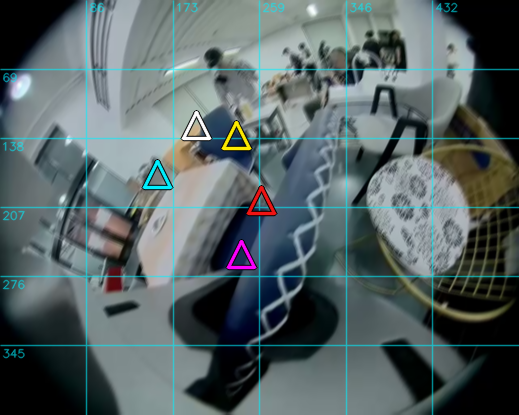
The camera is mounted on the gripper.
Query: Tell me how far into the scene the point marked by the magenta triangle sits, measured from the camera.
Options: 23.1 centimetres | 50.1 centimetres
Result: 50.1 centimetres
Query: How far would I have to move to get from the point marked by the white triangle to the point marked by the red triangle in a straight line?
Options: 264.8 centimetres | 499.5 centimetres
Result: 499.5 centimetres
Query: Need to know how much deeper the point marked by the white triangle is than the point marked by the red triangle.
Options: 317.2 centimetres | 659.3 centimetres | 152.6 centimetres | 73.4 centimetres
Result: 317.2 centimetres
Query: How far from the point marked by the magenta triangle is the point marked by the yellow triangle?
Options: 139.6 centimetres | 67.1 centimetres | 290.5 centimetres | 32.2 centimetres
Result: 67.1 centimetres
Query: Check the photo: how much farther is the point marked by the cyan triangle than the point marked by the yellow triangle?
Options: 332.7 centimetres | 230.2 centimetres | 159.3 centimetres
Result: 230.2 centimetres
